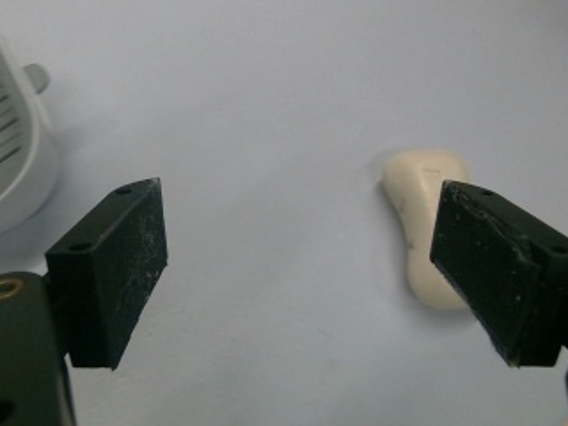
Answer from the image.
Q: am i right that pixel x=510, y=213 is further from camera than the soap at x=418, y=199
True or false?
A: False.
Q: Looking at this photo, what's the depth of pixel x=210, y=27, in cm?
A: 28.4 cm.
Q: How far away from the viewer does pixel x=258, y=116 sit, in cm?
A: 25.5 cm.
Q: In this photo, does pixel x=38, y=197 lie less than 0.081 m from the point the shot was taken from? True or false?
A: False.
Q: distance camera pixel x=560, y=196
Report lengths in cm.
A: 25.7 cm.
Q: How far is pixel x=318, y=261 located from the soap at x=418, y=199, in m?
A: 0.064 m.
